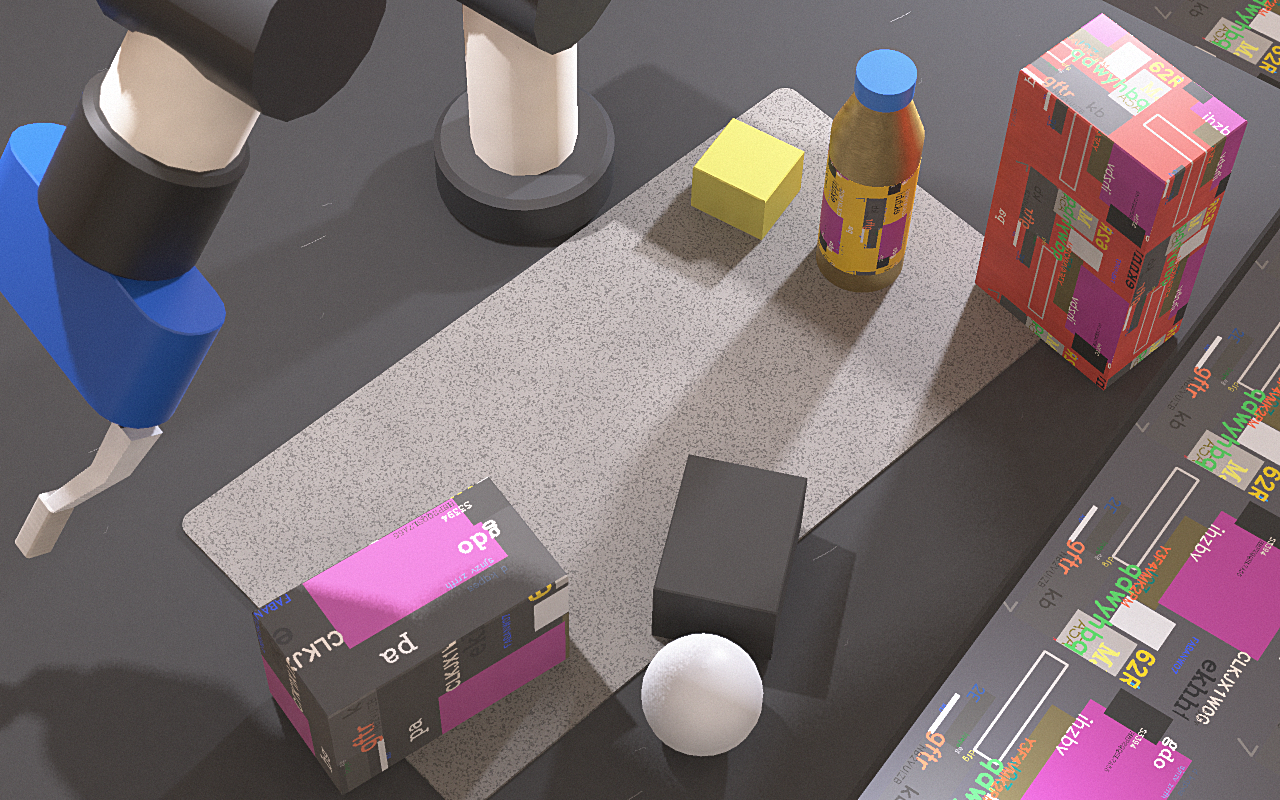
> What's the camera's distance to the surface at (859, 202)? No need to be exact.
1.2m
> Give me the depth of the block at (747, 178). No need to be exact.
1.3m
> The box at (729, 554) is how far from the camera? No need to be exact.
1.2m
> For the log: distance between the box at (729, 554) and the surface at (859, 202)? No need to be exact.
0.2m
